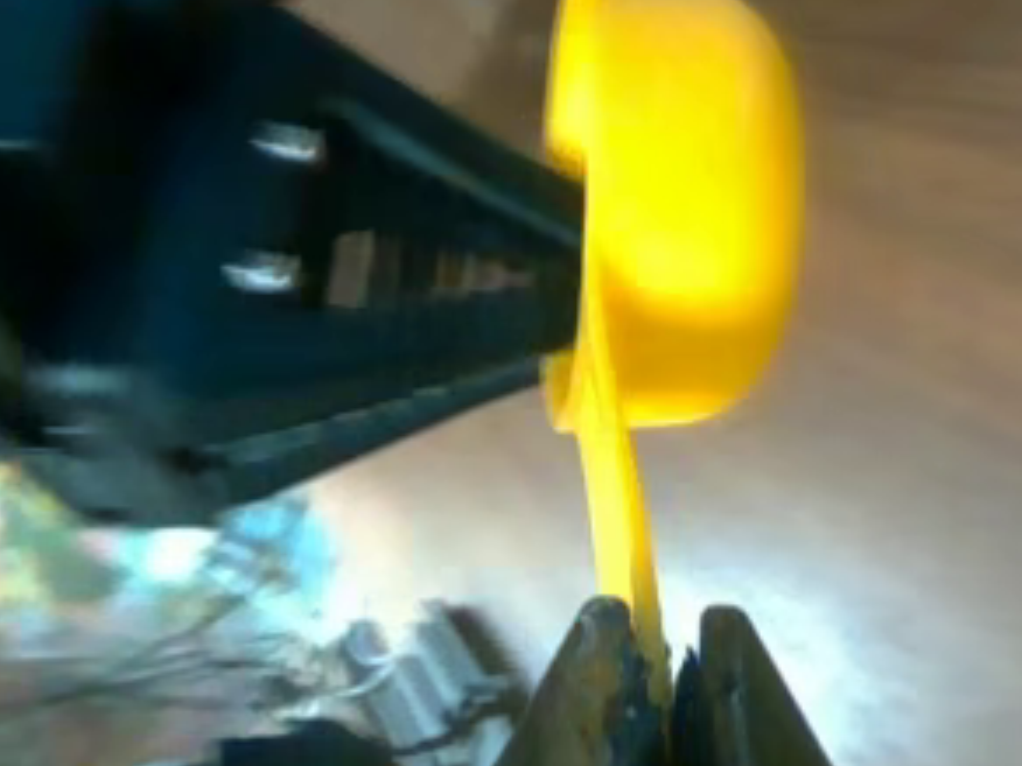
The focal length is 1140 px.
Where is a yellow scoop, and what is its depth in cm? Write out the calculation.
Location: (673, 110)
Opposite edges: (579, 337), (778, 337)
Apparent span = 778 − 579 = 199 px
Real span ≈ 3.0 cm
Distance = focal length × real span / apparent span = 1140 × 3.0 / 199 = 17.2 cm
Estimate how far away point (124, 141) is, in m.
0.16
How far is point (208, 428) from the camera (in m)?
0.16
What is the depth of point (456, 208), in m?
0.19
